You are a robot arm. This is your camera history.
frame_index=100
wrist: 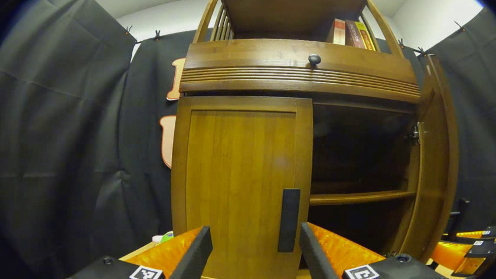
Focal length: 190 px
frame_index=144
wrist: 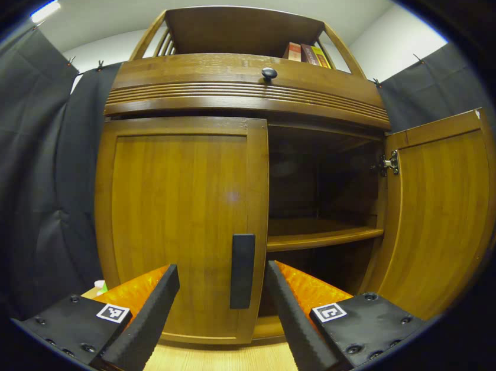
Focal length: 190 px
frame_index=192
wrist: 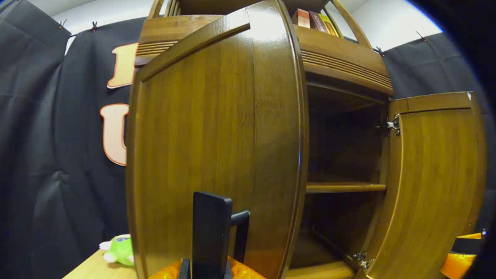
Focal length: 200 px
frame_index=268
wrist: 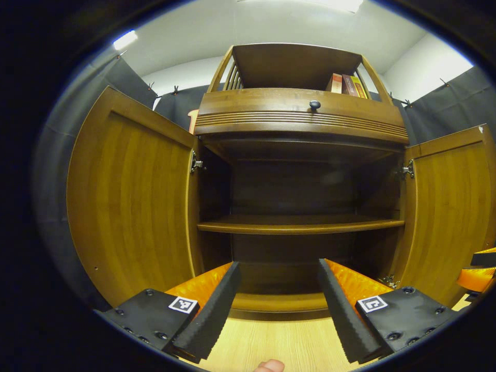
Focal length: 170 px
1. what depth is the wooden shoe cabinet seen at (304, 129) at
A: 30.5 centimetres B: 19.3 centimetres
A
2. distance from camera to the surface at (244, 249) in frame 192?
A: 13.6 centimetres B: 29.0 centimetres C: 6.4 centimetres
A
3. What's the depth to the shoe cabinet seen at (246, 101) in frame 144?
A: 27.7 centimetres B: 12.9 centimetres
A
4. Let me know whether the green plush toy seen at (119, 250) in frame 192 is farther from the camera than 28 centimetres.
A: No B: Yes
B
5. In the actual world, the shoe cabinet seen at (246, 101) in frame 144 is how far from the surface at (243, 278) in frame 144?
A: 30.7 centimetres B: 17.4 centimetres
A
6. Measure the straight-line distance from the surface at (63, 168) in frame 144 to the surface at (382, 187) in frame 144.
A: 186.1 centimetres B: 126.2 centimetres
B
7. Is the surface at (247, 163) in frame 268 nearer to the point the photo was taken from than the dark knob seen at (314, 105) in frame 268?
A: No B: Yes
A
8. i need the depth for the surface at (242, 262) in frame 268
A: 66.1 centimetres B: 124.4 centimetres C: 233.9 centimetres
A
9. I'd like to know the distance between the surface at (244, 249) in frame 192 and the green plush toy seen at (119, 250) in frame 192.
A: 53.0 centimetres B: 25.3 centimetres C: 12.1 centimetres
A
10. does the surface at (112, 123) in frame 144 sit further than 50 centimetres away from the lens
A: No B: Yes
A
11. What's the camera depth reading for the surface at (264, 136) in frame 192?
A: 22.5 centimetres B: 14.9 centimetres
B
